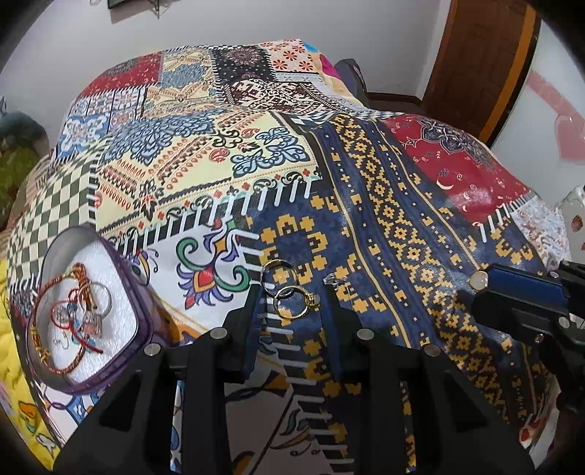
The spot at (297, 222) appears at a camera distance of 0.14 metres.
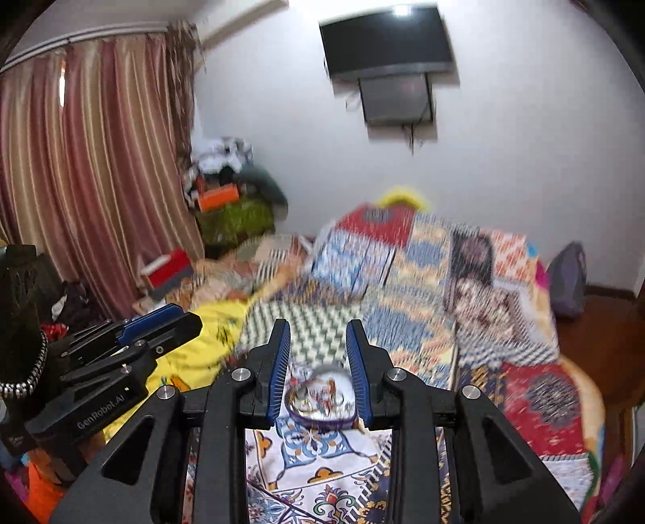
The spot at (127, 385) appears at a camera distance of 0.08 metres.
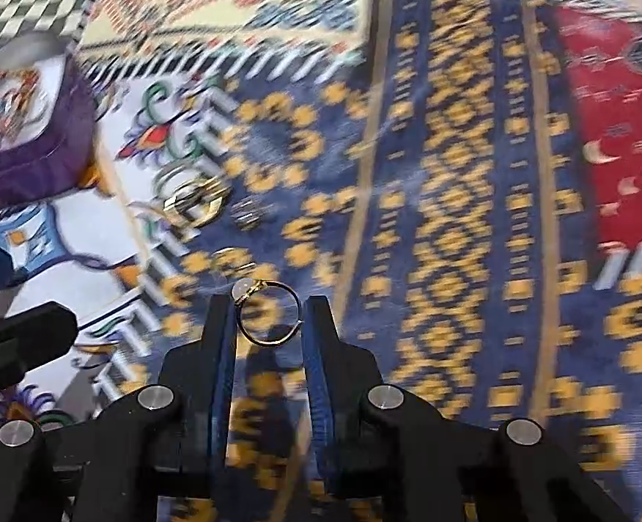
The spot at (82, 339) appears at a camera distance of 0.15 metres.
